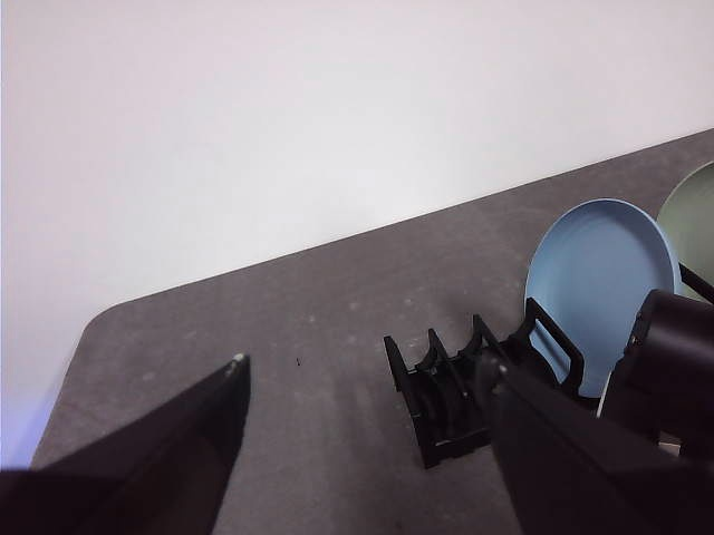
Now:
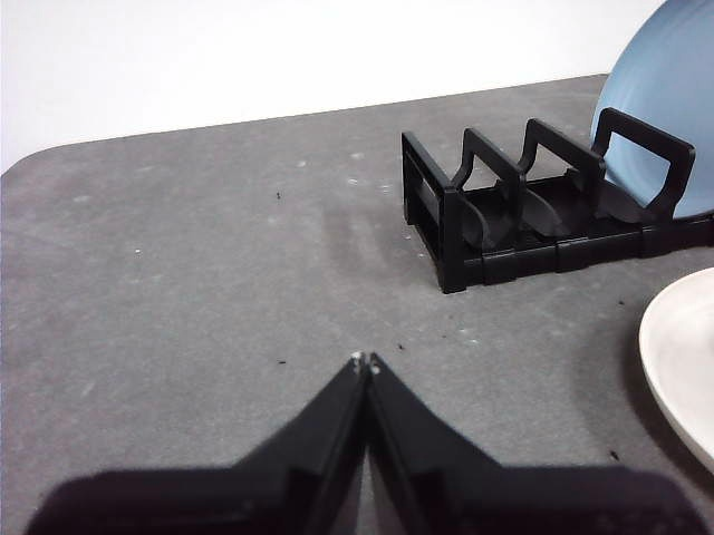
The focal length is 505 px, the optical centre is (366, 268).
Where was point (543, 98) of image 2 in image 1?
[500, 217]
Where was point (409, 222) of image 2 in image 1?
[398, 389]
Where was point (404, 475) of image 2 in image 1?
on the gripper
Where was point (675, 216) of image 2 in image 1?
[580, 394]
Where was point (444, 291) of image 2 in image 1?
[425, 466]
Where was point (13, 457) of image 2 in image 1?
out of view
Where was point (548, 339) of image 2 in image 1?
[494, 510]
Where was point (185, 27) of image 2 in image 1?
[203, 204]
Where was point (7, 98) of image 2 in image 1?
[67, 278]
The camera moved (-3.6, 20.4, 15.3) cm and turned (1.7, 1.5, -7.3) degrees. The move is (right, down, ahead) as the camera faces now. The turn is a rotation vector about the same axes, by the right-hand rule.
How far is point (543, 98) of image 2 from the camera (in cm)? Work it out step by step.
Same point in image 1: (500, 217)
Lens distortion: small
With the camera's turn undone = (500, 217) rotated by (-1.7, -1.5, 7.3) degrees = (490, 249)
Disparity in y = 249 - 98 = 151 px
Pixels from centre = 249 - 268 = -19 px
Depth = (focal length * move down - pixels from centre * move ahead) / disparity = (505 * 20.4 - (-19) * 15.3) / 151 = (10302 - (-290.7)) / 151 = 10592.7 / 151 = 70.2 cm
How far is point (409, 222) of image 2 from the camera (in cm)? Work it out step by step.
Same point in image 1: (398, 389)
Lens distortion: small
With the camera's turn undone = (398, 389) rotated by (-1.7, -1.5, 7.3) degrees = (368, 407)
Disparity in y = 407 - 222 = 185 px
Pixels from centre = 407 - 268 = 139 px
Depth = (focal length * move down - pixels from centre * move ahead) / disparity = (505 * 20.4 - 139 * 15.3) / 185 = (10302 - 2126.7) / 185 = 8175.3 / 185 = 44.2 cm
